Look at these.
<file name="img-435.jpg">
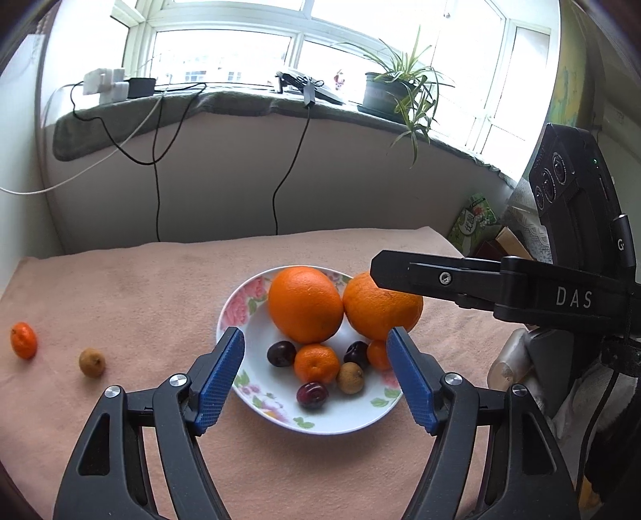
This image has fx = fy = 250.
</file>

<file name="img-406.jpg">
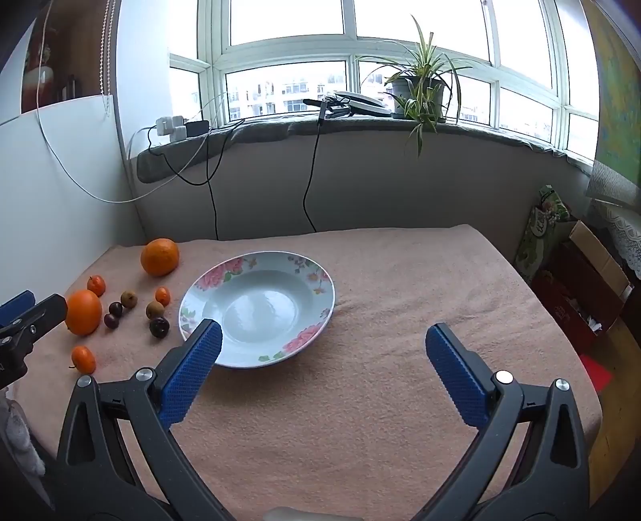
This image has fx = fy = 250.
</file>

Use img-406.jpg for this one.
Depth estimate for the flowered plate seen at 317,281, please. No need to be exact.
About 11 inches.
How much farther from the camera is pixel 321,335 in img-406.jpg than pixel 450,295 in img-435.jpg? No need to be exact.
6 inches.
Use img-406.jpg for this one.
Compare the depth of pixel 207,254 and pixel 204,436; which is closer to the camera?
Pixel 204,436.
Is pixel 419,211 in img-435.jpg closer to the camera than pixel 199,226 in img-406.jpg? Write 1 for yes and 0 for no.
0
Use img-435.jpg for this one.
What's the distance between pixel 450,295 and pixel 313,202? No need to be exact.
About 18 inches.
